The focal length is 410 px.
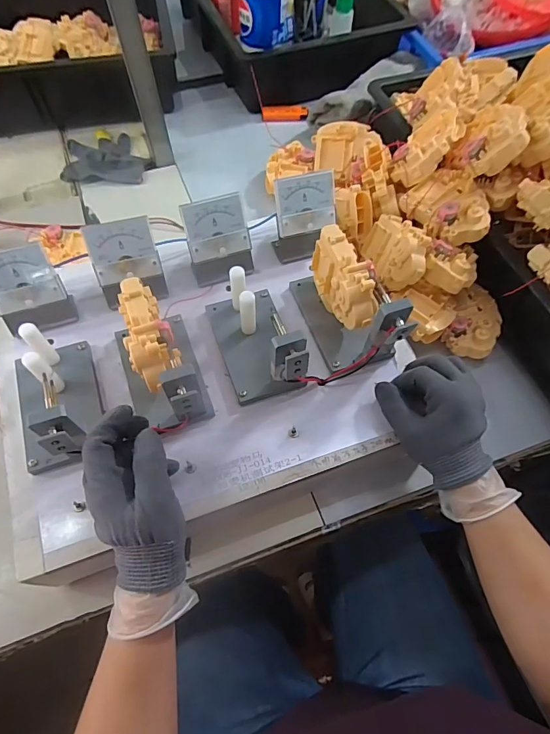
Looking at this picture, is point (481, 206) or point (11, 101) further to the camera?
point (11, 101)

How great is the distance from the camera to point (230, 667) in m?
0.452

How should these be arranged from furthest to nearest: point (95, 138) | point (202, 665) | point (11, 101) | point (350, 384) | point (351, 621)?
1. point (11, 101)
2. point (95, 138)
3. point (351, 621)
4. point (202, 665)
5. point (350, 384)

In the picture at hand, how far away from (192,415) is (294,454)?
98 mm

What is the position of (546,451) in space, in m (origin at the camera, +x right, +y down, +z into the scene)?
(0.309, 0.098, 0.461)

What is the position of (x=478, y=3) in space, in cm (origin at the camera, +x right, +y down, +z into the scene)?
(36.2, -64.2, 80.4)

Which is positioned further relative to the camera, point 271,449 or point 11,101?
point 11,101

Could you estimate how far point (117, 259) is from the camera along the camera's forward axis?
41.6 centimetres

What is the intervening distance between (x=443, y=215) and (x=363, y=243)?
0.093 metres

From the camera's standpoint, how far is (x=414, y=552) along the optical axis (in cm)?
49.2

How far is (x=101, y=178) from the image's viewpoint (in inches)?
25.78

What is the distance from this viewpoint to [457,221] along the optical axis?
0.463 meters

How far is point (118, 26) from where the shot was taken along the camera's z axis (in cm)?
53.9

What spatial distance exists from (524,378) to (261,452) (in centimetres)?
33.5

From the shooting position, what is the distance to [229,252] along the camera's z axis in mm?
443

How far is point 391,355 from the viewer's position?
16.32 inches

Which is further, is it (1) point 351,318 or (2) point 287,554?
(2) point 287,554

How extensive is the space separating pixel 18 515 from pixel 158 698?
18.3 centimetres

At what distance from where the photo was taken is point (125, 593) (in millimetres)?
275

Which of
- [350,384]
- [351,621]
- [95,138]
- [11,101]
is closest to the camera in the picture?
[350,384]

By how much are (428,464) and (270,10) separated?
0.705 m

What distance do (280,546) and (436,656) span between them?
9.23 inches

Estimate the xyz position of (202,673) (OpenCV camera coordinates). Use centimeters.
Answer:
(-8.5, 36.0, 44.5)
